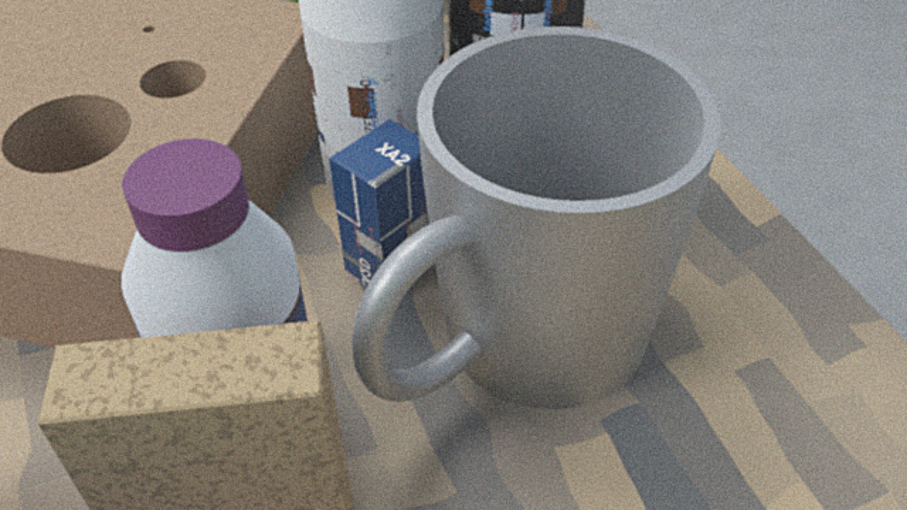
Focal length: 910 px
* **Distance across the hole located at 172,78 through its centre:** 1.0 inches
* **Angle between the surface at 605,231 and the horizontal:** 88 degrees
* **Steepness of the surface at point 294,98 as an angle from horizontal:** 90 degrees
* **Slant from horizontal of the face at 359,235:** 90 degrees
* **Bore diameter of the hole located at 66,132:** 1.8 inches
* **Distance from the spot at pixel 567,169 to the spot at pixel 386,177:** 2.7 inches
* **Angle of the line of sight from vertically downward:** 44 degrees
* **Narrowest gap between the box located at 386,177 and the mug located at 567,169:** 0.5 inches
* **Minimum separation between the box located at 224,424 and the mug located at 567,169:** 0.4 inches
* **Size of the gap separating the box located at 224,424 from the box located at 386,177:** 3.1 inches
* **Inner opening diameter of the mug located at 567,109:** 3.1 inches
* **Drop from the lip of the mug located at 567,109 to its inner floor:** 3.8 inches
